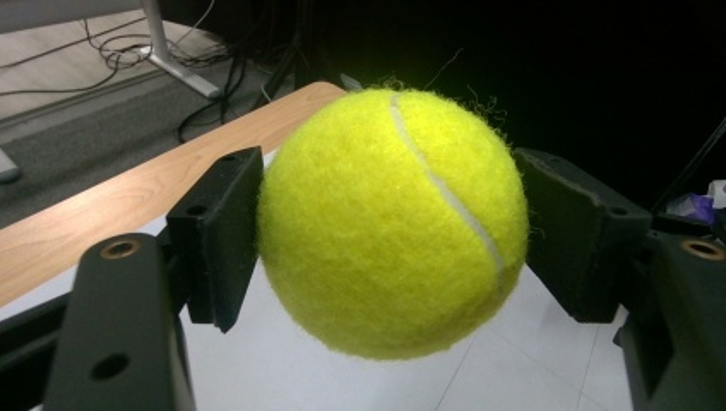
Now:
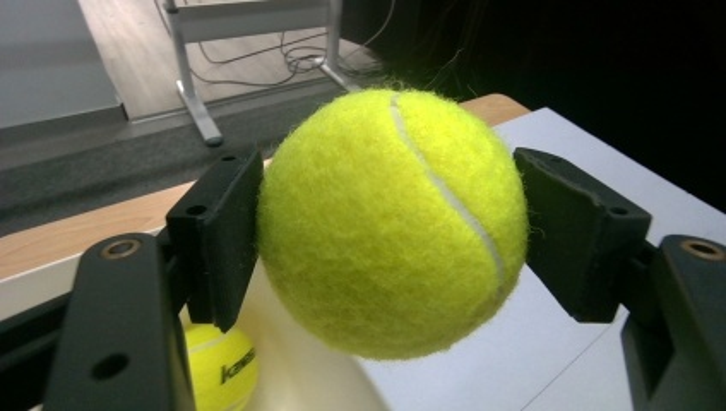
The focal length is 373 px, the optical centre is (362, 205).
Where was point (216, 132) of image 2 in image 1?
[9, 164]
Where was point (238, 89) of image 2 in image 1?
[38, 100]
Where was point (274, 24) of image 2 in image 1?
[65, 12]
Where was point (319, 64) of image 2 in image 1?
[146, 55]
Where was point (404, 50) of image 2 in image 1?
[243, 29]
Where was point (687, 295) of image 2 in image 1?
on the gripper
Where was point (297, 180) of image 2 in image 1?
moved
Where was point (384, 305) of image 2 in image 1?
moved
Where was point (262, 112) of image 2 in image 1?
[77, 125]
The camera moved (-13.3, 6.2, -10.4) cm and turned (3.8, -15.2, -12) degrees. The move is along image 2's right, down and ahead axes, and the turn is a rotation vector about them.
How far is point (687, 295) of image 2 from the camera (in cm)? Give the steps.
In image 1: it moves with the camera, so can't triangulate
Depth by eye ≈ 6.0 cm
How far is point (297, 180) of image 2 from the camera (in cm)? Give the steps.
In image 1: it moved, so can't triangulate
Depth by eye ≈ 8.7 cm
